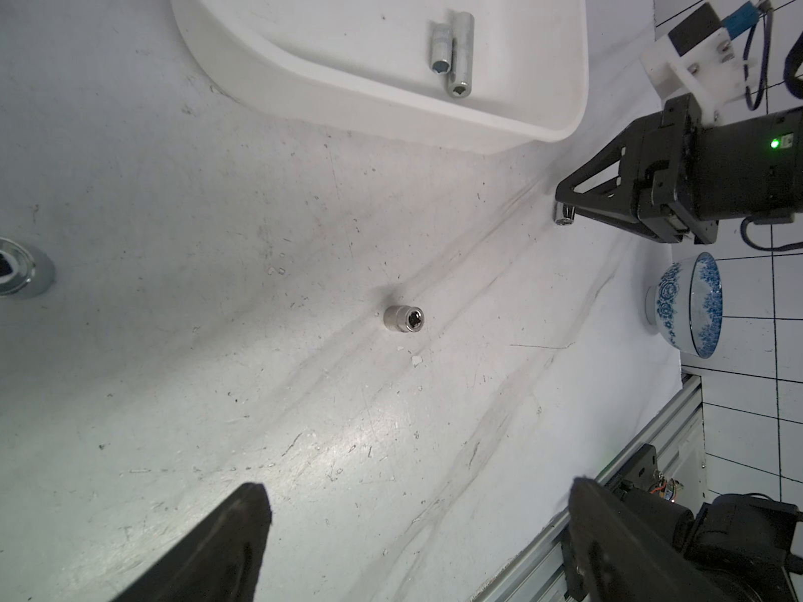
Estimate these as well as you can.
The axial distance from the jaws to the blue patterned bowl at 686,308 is 27.5 centimetres.
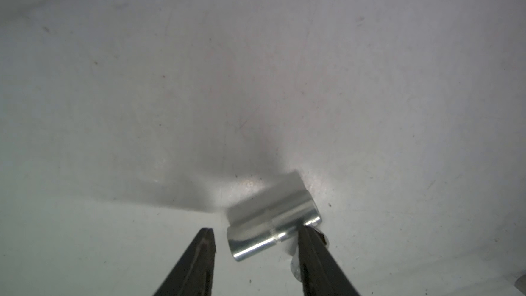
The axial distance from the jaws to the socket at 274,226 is 0.8 centimetres.
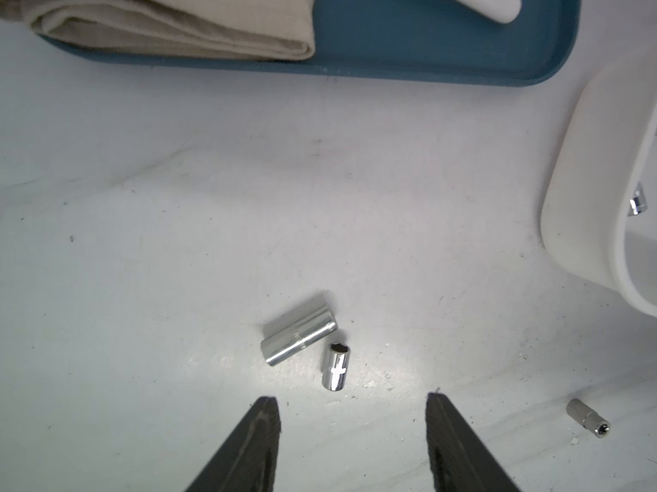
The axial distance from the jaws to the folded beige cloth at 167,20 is 9.4 centimetres.
